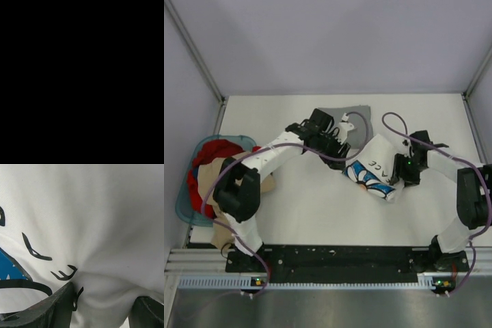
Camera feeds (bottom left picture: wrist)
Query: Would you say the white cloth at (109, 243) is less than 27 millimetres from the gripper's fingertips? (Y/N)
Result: N
